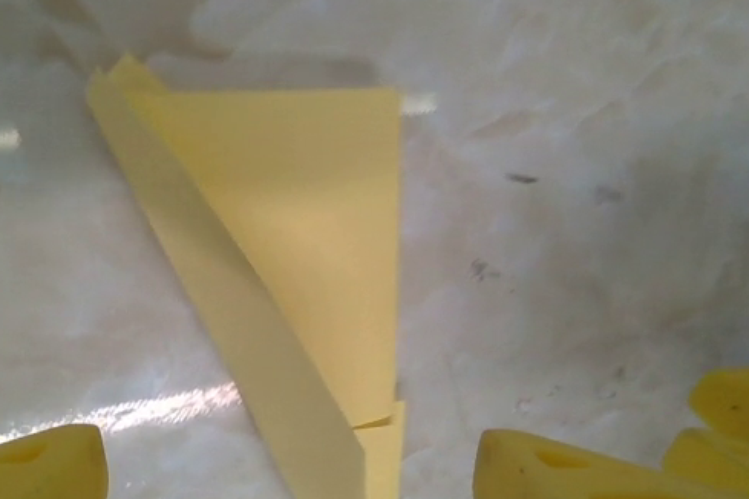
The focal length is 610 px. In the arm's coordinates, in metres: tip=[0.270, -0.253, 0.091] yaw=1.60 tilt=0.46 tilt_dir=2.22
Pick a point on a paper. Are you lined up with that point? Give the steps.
Paper: at (268, 192)
Going straight down, the gripper lands at: (184, 310)
Error right in the image ~ 0.023 m
Error up in the image ~ 0.031 m
Image right, in the arm's axes = (cos(yaw), sin(yaw)) = (cos(1.60), sin(1.60)) = (-0.029, 1.000)
Image up, in the arm's axes = (-sin(yaw), cos(yaw)) = (-1.000, -0.029)
Move = error right * image right + error up * image up = 0.023 * (-0.029, 1.000) + 0.031 * (-1.000, -0.029) = (-0.032, 0.022) m
New position = tip + move = (0.270, -0.253) + (-0.032, 0.022) = (0.238, -0.231) m
Length of the move = sqrt((-0.032)**2 + 0.022**2) = 0.039 m
Lined up (within 0.02 m)? 0.039 >= 0.02, so no
